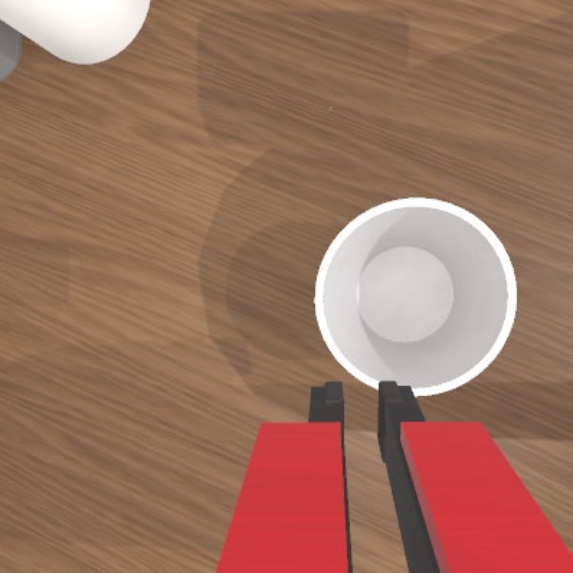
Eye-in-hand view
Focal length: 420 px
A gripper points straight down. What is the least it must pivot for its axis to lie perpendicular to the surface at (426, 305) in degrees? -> 0°
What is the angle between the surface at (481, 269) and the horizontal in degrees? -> 84°
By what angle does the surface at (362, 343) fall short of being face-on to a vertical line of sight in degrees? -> 82°
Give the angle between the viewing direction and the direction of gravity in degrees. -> 13°
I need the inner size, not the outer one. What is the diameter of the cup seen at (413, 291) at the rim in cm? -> 6.8 cm
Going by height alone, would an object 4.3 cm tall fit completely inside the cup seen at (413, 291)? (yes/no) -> yes
